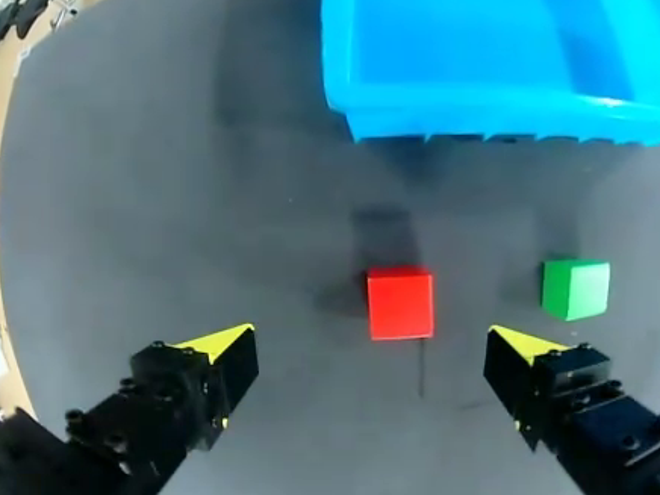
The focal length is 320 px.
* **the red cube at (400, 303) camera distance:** 14 cm.
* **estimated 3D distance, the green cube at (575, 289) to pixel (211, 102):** 23 cm.
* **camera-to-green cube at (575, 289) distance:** 13 cm.
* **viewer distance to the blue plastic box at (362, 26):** 15 cm.
